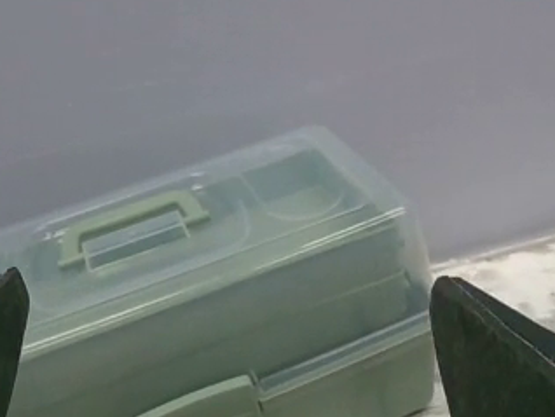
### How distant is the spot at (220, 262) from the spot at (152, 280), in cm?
Looks like 5.0 centimeters.

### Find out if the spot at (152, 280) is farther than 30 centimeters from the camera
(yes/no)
Yes

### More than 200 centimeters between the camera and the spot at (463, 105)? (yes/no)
No

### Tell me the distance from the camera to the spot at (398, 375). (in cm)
The camera is 56.1 centimeters from the spot at (398, 375).

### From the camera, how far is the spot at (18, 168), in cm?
The spot at (18, 168) sits about 64.7 centimeters away.

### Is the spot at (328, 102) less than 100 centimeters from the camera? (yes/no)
Yes

